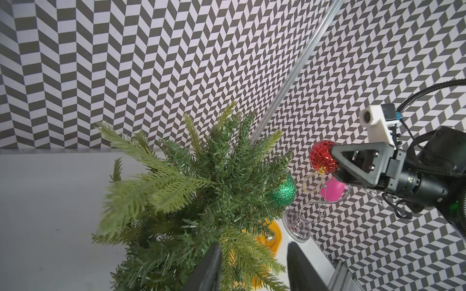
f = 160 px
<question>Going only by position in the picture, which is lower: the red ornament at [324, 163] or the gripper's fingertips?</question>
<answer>The gripper's fingertips are lower in the picture.</answer>
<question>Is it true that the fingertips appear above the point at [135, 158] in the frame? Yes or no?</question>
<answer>No.</answer>
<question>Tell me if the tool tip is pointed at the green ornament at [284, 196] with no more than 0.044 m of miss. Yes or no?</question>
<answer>no</answer>
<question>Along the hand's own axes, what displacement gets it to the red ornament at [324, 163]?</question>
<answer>In the gripper's frame, the offset from the fingertips to the red ornament at [324, 163] is 0.135 m right, 0.050 m down and 0.178 m forward.</answer>
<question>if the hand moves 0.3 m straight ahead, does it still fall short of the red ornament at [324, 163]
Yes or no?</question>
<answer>no</answer>
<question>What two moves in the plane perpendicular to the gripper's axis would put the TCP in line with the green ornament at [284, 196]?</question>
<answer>Move the gripper 0.058 m right and 0.073 m down.</answer>
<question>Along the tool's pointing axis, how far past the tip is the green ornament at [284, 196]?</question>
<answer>Estimated 0.126 m.</answer>
